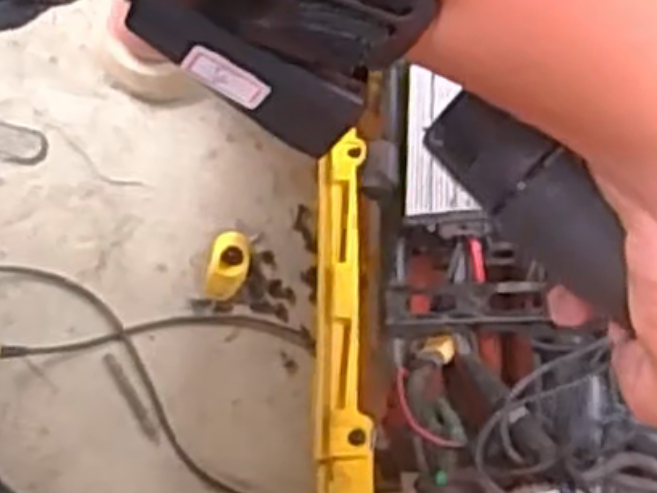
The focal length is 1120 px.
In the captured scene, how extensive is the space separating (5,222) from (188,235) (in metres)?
0.122

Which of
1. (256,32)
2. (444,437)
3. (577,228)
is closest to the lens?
(256,32)

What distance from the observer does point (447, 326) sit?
0.607m

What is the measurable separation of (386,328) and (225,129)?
0.725 ft

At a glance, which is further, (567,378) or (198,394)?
(198,394)

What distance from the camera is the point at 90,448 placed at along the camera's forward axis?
0.734m

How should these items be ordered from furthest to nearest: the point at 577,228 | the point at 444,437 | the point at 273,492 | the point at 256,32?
the point at 273,492 > the point at 444,437 > the point at 577,228 > the point at 256,32

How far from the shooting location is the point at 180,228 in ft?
2.467

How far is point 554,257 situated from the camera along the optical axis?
1.219ft

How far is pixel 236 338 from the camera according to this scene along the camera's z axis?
0.741 m

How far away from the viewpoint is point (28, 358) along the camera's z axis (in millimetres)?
744

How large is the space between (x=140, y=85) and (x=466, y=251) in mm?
273

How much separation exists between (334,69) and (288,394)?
1.486ft

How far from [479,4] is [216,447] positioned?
0.520 m

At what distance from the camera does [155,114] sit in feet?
2.497

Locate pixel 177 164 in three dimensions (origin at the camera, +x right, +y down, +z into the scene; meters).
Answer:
(-0.102, -0.055, 0.759)

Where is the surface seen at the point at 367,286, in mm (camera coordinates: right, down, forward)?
(24, 25, 705)

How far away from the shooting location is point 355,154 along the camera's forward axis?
24.89 inches

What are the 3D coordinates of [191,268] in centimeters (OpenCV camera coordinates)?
(-9.0, 1.5, 74.7)

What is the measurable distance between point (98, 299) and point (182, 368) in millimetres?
72

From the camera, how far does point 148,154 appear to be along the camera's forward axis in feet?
2.496

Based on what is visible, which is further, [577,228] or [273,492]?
[273,492]
